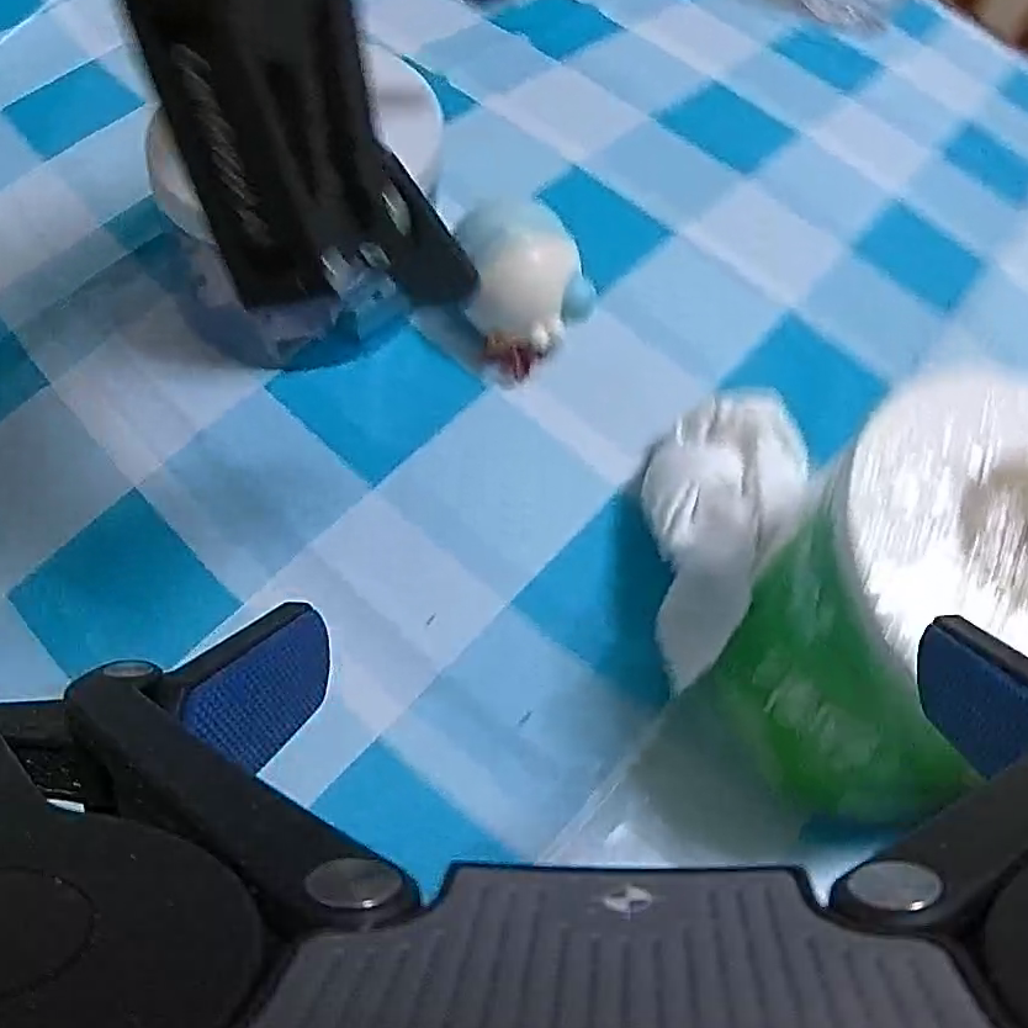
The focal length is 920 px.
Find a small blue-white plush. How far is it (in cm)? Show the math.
Location: (531, 291)
Edge pixels: (476, 206), (557, 343)
Size in the image = √((557 - 476)² + (343 - 206)²) = 159 px
Physical size ≈ 5.4 cm
Depth = focal length × physical size / size in the image = 920 × 5.4 / 159 = 31.2 cm
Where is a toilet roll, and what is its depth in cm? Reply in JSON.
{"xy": [983, 497], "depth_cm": 20.2}
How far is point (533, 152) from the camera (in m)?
0.382
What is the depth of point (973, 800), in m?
0.072
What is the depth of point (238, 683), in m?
0.110
